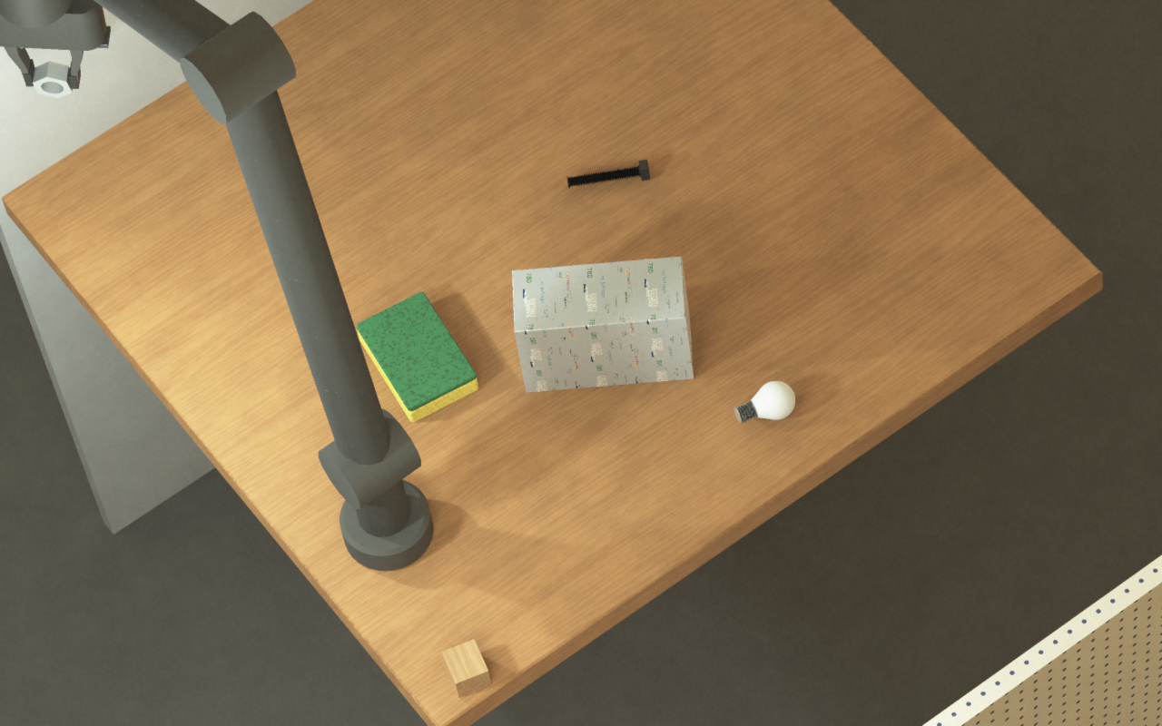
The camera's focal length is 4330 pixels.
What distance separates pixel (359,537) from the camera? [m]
3.85

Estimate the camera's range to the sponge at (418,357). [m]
3.96

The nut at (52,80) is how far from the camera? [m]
3.93

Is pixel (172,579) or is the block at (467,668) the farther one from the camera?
pixel (172,579)

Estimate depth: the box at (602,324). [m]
3.87

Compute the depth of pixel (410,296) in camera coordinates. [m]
4.03

